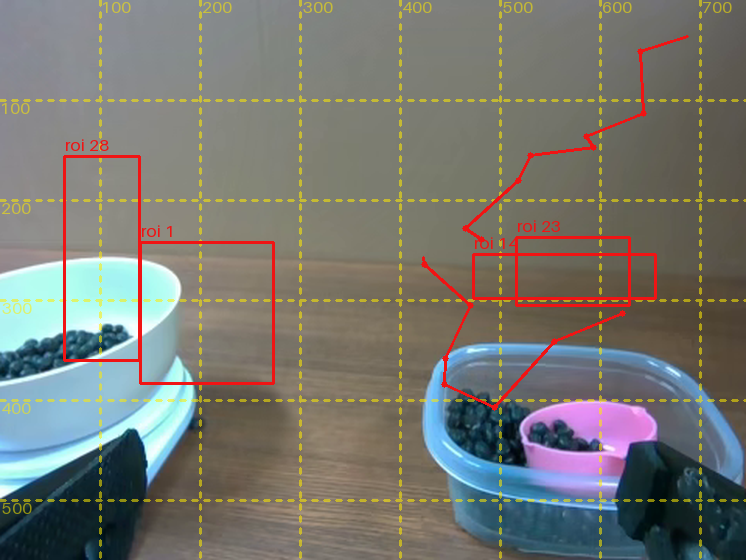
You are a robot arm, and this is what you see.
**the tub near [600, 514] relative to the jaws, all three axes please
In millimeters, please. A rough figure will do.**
99 mm right, 130 mm down and 100 mm forward

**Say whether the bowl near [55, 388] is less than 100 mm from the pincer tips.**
No

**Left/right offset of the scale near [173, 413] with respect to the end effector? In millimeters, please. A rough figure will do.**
153 mm left

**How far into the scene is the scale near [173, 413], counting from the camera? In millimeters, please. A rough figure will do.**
350 mm

